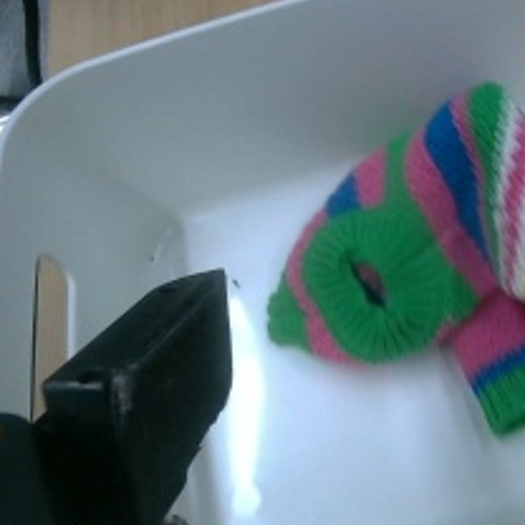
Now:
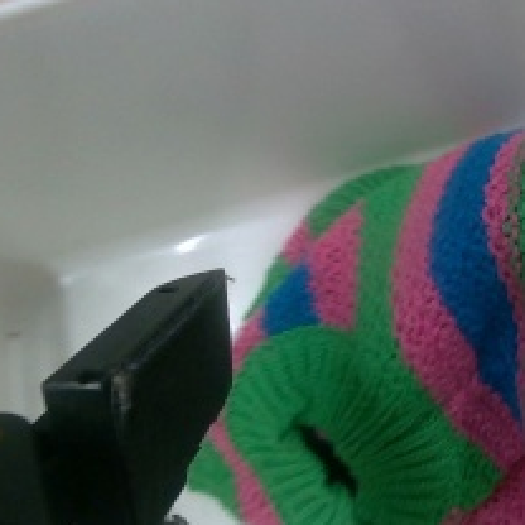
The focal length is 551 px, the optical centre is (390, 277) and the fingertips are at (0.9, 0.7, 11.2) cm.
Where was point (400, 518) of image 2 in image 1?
[416, 314]
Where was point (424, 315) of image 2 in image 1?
[427, 178]
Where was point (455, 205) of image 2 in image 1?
[439, 122]
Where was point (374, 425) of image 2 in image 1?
[396, 247]
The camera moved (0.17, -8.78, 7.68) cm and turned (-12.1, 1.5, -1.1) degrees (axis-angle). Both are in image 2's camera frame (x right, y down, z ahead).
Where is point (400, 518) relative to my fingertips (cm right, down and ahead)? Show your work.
Same point in image 1: (416, 314)
Lens distortion: small
With the camera's turn undone = (416, 314) rotated by (12.1, -1.5, 1.1) degrees = (402, 197)
Disparity in y = 197 − 518 = -321 px
Pixels from centre = 197 − 277 = -80 px
Depth = (focal length × move down − pixels from centre × move ahead) ÷ disparity = (551 × (-8.78) − (-80) × 7.68) ÷ (-321) = (-4837.78 − (-614.4)) ÷ (-321) = -4223.38 ÷ (-321) = 13.2 cm
Right of the camera = (x − centre x) × depth ÷ focal length = (400 − 390) × 13.2 ÷ 551 = 0.2 cm
Down from the camera = (y − centre y) × depth ÷ focal length = (518 − 277) × 13.2 ÷ 551 = 5.8 cm
From the fingertips = (right, down, depth) − fingertips = (0.2, 5.8, 13.2) − (0.9, 0.7, 11.2) = (-0.7, 5.1, 2.0) cm
Would the fingertips close on that exact spot? no
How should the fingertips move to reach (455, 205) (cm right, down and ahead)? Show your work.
Same point in image 1: (439, 122)
Lens distortion: small
With the camera's turn undone = (439, 122) rotated by (12.1, -1.5, 1.1) degrees = (433, -12)
Disparity in y = -12 − 205 = -217 px
Pixels from centre = -12 − 277 = -289 px
Depth = (focal length × move down − pixels from centre × move ahead) ÷ disparity = (551 × (-8.78) − (-289) × 7.68) ÷ (-217) = (-4837.78 − (-2219.52)) ÷ (-217) = -2618.26 ÷ (-217) = 12.1 cm
Right of the camera = (x − centre x) × depth ÷ focal length = (455 − 390) × 12.1 ÷ 551 = 1.4 cm
Down from the camera = (y − centre y) × depth ÷ focal length = (205 − 277) × 12.1 ÷ 551 = -1.6 cm
From the fingertips = (right, down, depth) − fingertips = (1.4, -1.6, 12.1) − (0.9, 0.7, 11.2) = (0.5, -2.3, 0.9) cm
Would the fingertips close on that exact spot? no
